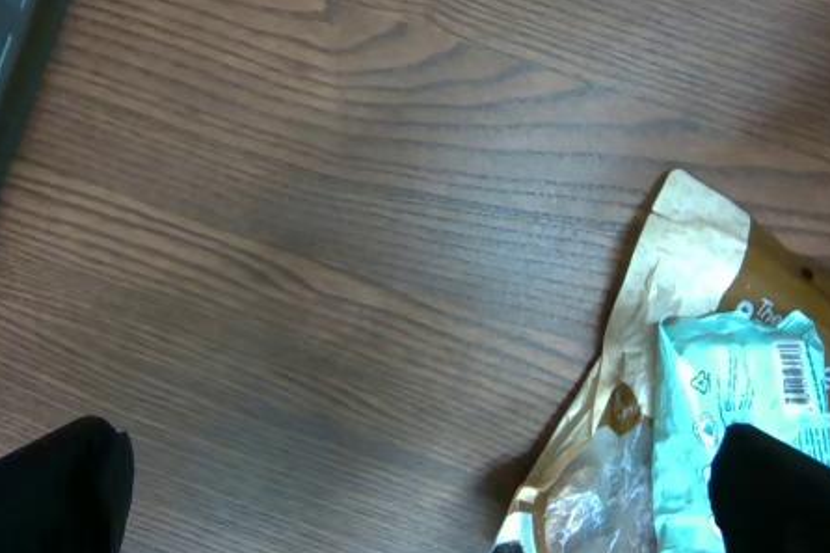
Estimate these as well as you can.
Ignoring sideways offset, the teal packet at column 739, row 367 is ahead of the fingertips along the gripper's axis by 12.1cm.
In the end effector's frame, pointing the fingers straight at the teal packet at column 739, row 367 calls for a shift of 13.1cm to the right and 7.7cm down.
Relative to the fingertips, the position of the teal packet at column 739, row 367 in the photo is higher.
